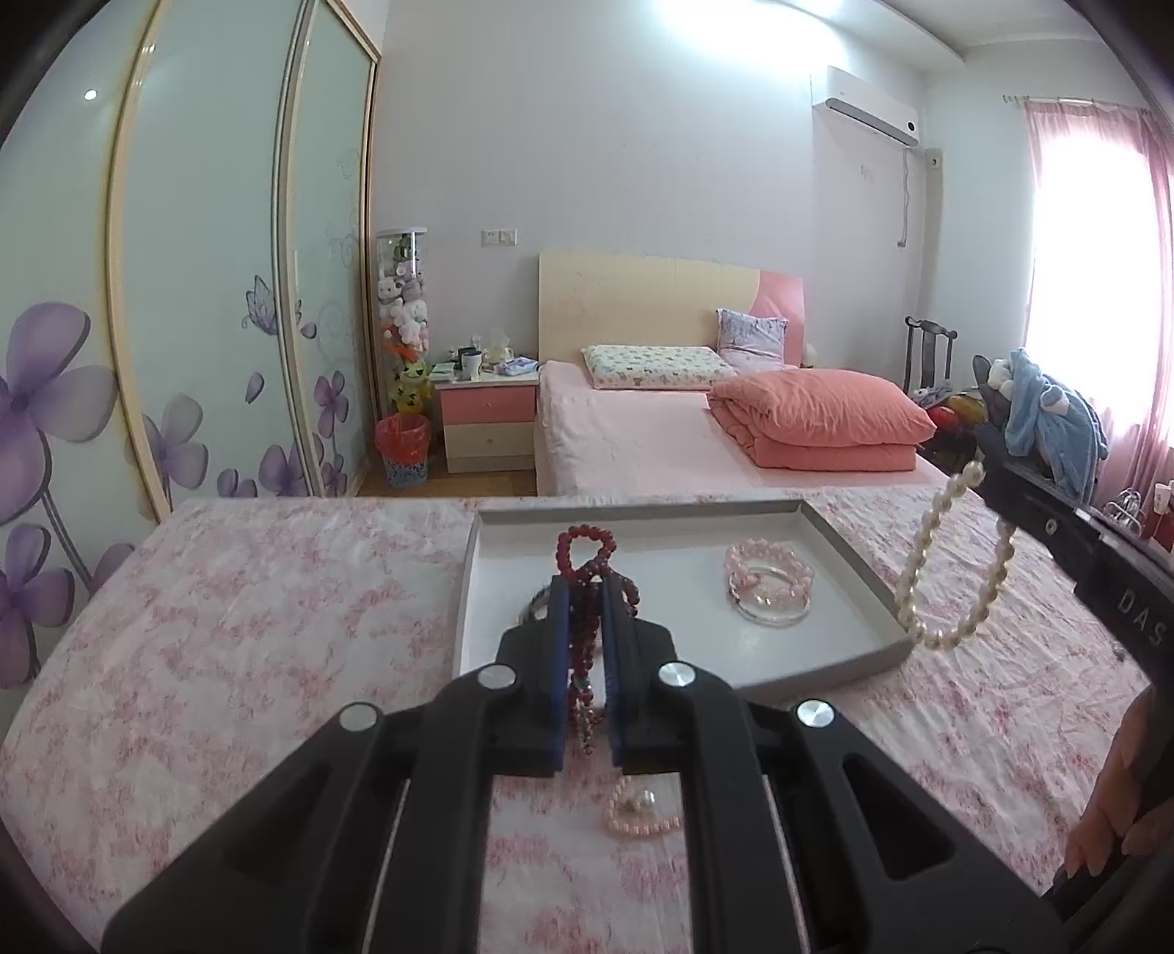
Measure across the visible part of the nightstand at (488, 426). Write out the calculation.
Physical span ≈ 46.1 cm
Edge pixels: (486, 372), (491, 470)
Span in pixels = sqrt((491 - 486)^2 + (470 - 372)^2) = 98 px
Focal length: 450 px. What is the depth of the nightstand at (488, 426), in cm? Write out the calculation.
Depth = focal length * physical span / span in pixels = 450 * 46.1 / 98 = 211.7 cm
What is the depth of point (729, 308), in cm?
219.7
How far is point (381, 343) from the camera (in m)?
2.12
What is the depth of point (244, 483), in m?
1.04
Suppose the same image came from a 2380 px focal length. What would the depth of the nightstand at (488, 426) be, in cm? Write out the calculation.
Depth = focal length * physical span / span in pixels = 2380 * 46.1 / 98 = 1119.6 cm
